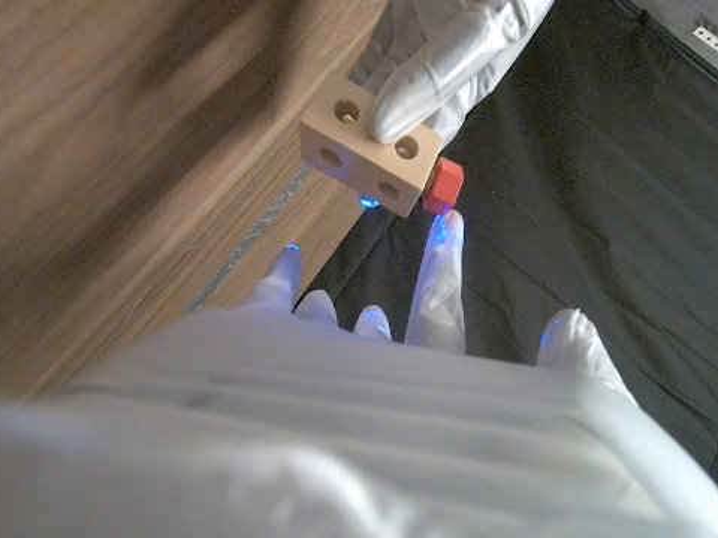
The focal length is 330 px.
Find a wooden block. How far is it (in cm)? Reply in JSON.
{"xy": [385, 169], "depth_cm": 15.0}
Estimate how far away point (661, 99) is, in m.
0.804
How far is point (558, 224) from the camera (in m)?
0.688
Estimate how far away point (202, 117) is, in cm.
21.1
